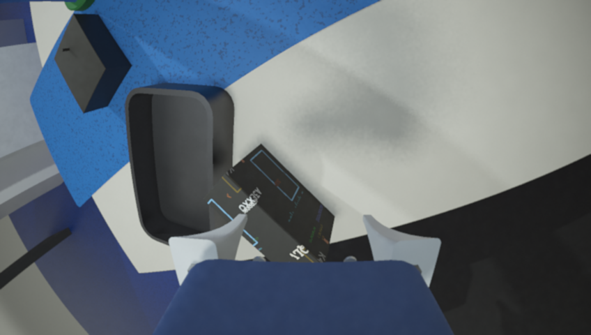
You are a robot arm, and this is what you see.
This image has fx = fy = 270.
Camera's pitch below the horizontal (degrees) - 65 degrees
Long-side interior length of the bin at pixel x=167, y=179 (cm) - 18.4 centimetres
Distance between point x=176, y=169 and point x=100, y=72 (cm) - 15.5 centimetres
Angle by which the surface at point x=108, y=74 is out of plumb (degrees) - 0 degrees
